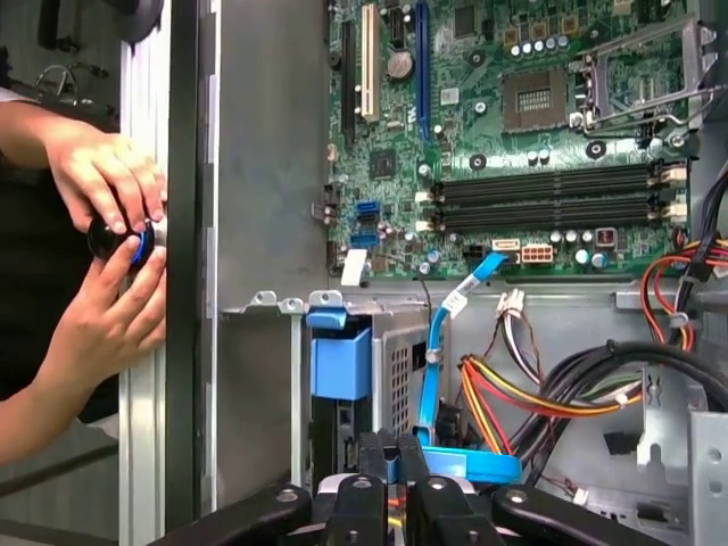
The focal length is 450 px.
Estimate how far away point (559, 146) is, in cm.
29.8
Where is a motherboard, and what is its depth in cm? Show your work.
Location: (516, 127)
Opposite edges: (329, 139), (691, 139)
Apparent size = 691 - 329 = 362 px
Physical size ≈ 25.0 cm
Depth = focal length · physical size / apparent size = 450 · 25.0 / 362 = 31.1 cm
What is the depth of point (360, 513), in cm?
9.5
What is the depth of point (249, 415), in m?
0.276
